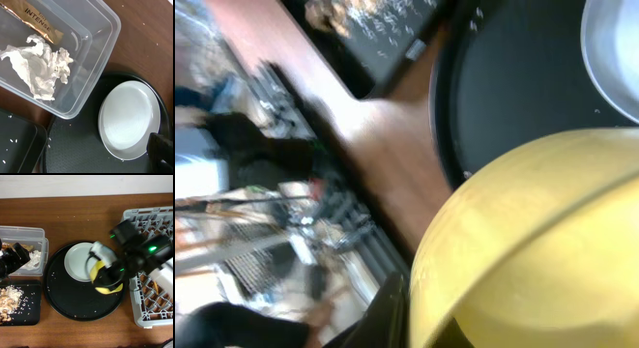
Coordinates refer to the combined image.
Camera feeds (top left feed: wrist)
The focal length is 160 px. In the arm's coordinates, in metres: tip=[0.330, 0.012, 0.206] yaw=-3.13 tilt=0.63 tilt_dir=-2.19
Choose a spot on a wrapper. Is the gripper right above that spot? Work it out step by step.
Wrapper: at (32, 14)
Where the gripper would land: (27, 108)
Offset right in the picture: about 0.000 m
Offset up in the picture: about 0.166 m
Picture right, in the arm's axes = (cos(yaw), sin(yaw)) = (cos(-3.13), sin(-3.13)) = (-1.000, -0.012)
Picture up, in the arm's axes = (-sin(yaw), cos(yaw)) = (0.012, -1.000)
Move = offset right * picture right + offset up * picture up = 0.000 * (-1.000, -0.012) + 0.166 * (0.012, -1.000) = (0.002, -0.166) m
Target = tip + move = (0.330, 0.012) + (0.002, -0.166) = (0.332, -0.154) m
Distance to move = sqrt(0.002^2 + (-0.166)^2) = 0.166 m
Lined up (within 0.02 m)? 0.166 >= 0.02, so no
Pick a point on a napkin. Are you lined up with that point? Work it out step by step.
Napkin: at (39, 67)
Where the gripper would land: (27, 108)
Offset right in the picture: about 0.014 m
Offset up in the picture: about 0.073 m
Picture right, in the arm's axes = (cos(yaw), sin(yaw)) = (cos(-3.13), sin(-3.13)) = (-1.000, -0.012)
Picture up, in the arm's axes = (-sin(yaw), cos(yaw)) = (0.012, -1.000)
Move = offset right * picture right + offset up * picture up = 0.014 * (-1.000, -0.012) + 0.073 * (0.012, -1.000) = (-0.013, -0.073) m
Target = tip + move = (0.330, 0.012) + (-0.013, -0.073) = (0.317, -0.061) m
Distance to move = sqrt((-0.013)^2 + (-0.073)^2) = 0.074 m
Lined up (within 0.02 m)? 0.074 >= 0.02, so no
